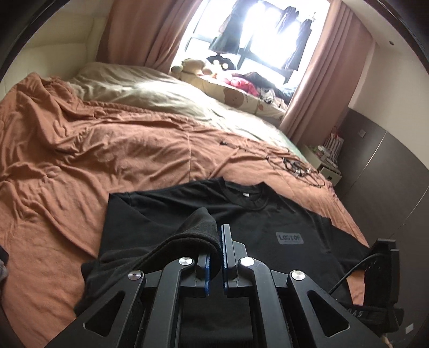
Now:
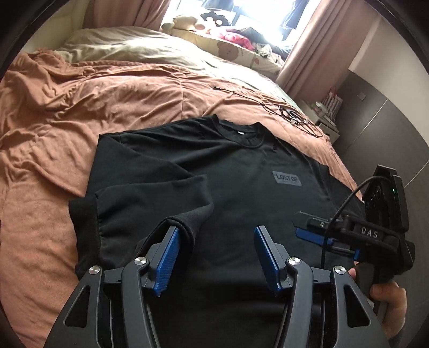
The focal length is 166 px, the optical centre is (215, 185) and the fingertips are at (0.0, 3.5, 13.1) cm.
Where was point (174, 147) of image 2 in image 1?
[182, 212]
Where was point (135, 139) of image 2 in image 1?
[144, 202]
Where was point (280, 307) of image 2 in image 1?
out of view
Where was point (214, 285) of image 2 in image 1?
[218, 342]
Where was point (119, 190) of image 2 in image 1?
[132, 253]
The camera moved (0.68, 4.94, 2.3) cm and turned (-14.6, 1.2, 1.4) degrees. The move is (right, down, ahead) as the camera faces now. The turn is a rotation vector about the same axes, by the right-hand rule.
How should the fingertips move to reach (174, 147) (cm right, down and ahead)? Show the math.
Match in image 1: (182, 212)
Lens distortion: too large to triangulate
Estimated depth ≈ 32.5 cm
Right of the camera ≈ -8.4 cm
Down from the camera ≈ -7.9 cm
From the fingertips = (right, down, depth) - fingertips = (-8.4, -7.9, 32.5) - (0.0, 3.5, 13.1) = (-8.4, -11.4, 19.4) cm
Between the fingers? no
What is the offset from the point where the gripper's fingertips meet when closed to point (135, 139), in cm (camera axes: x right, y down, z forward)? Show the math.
Match in image 1: (144, 202)
Lens distortion: too large to triangulate
Estimated depth ≈ 29.4 cm
Right of the camera ≈ -16.1 cm
Down from the camera ≈ -9.2 cm
From the fingertips = (right, down, depth) - fingertips = (-16.1, -9.2, 29.4) - (0.0, 3.5, 13.1) = (-16.1, -12.7, 16.3) cm
Between the fingers? no
